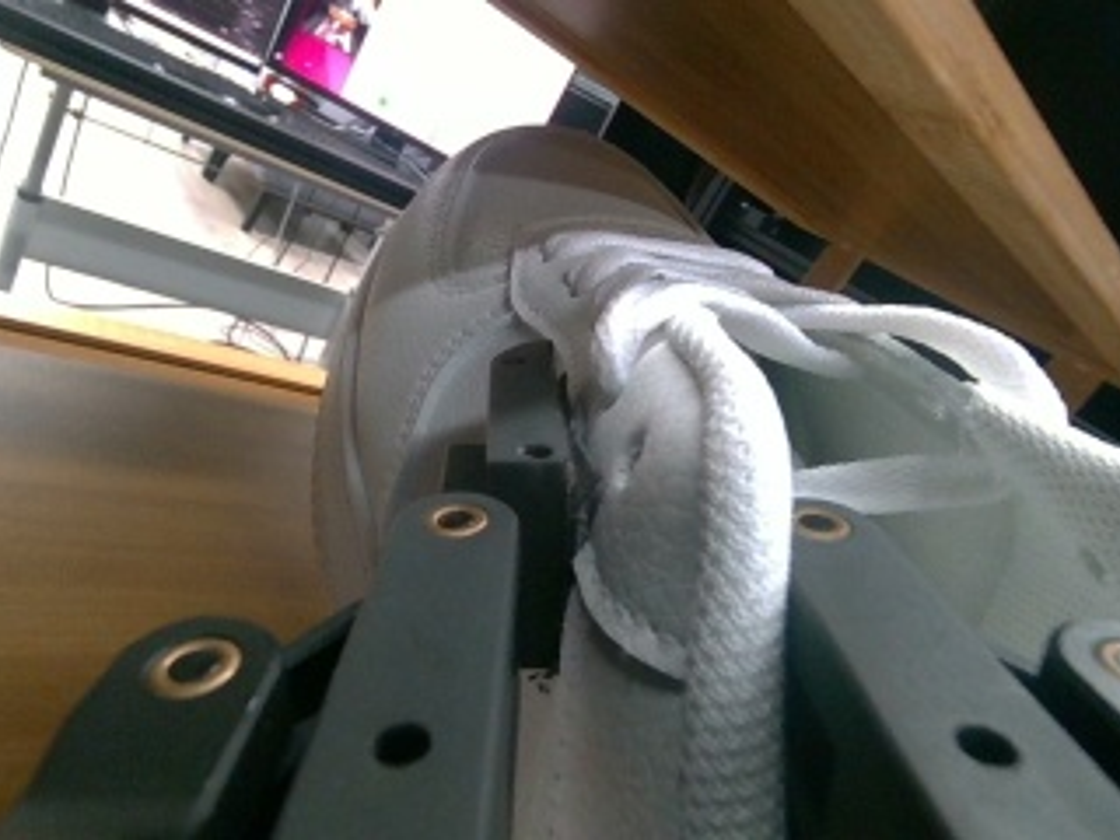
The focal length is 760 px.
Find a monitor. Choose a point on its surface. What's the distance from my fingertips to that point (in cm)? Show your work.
Where the fingertips would meet: at (579, 387), depth ≈ 10.8 cm
Monitor: at (428, 64), depth ≈ 165.1 cm
Forward = object depth - fingertip depth = 165.1 - 10.8 = 154.3 cm
Right of the fingertips ≈ -26.1 cm
Down from the fingertips ≈ -77.2 cm
Total distance = sqrt(forward^2 + right^2 + down^2) = sqrt(154.3^2 + (-26.1)^2 + (-77.2)^2) = 174.5 cm
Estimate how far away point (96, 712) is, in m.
0.05
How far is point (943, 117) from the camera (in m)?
0.13
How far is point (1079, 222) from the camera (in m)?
0.16
